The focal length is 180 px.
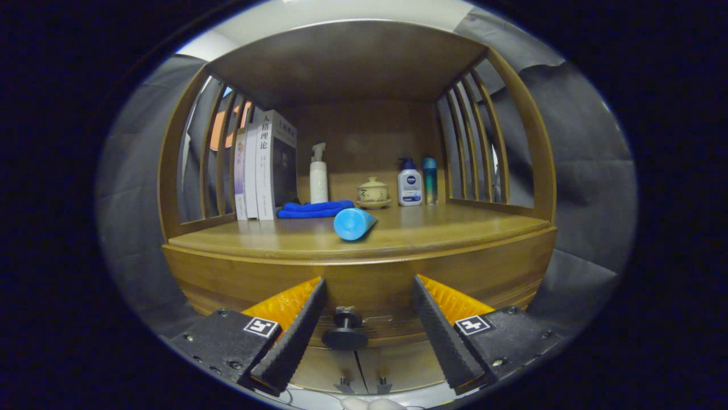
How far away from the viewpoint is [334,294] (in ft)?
0.451

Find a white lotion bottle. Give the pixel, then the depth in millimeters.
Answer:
[409, 183], 482 millimeters

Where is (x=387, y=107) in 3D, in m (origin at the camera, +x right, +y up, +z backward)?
(0.059, 0.369, -0.509)

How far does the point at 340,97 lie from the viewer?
1.492 feet

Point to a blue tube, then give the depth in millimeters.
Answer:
(354, 223), 174 millimeters

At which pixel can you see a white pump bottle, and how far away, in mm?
(319, 177), 439 mm

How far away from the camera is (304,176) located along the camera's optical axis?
19.72 inches

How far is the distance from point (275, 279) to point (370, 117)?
55.0 centimetres

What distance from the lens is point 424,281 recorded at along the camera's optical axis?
5.09 inches

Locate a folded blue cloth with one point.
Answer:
(314, 209)

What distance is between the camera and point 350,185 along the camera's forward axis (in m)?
0.515

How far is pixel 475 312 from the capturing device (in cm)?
7.5

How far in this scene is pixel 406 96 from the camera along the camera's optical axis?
1.532ft

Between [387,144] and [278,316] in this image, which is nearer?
[278,316]

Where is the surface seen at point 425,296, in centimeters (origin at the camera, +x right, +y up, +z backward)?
(3.8, -6.9, -10.5)

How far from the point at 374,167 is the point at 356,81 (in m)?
0.295

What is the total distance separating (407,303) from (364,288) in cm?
4.5

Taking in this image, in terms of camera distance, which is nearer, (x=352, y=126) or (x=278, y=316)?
(x=278, y=316)

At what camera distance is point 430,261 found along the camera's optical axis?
139 mm

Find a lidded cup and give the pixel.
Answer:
(373, 192)

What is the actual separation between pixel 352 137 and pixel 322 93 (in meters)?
0.188

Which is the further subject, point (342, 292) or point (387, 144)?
point (387, 144)

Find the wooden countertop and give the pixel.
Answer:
[431,230]
